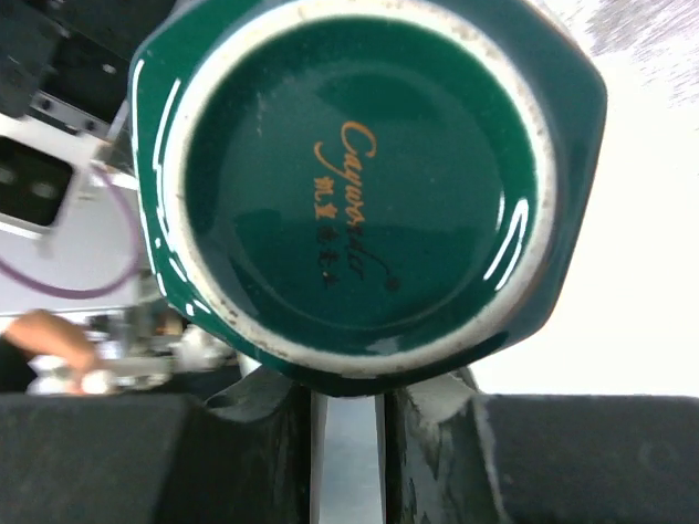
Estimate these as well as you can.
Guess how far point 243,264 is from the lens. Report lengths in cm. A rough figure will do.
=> About 9 cm.
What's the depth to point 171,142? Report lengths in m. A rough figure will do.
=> About 0.08 m.
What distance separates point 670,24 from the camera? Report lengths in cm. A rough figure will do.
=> About 30 cm.
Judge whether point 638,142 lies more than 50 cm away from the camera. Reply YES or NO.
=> NO.
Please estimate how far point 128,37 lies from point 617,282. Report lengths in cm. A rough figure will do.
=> About 36 cm.
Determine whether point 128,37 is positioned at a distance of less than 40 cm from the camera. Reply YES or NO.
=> YES.
